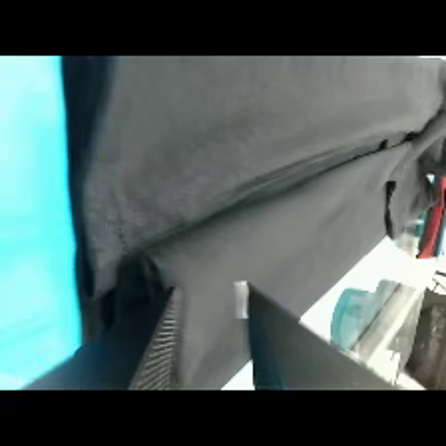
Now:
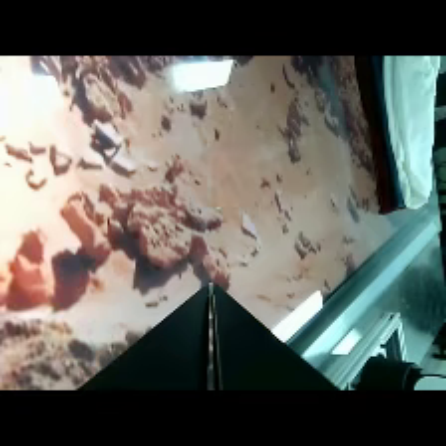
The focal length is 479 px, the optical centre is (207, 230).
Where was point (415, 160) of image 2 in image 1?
out of view
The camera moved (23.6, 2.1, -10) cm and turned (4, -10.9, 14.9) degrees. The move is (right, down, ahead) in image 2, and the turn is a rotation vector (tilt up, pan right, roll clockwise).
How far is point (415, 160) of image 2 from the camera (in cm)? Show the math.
Match in image 1: out of view, so can't triangulate
Depth by eye ≈ 89.6 cm
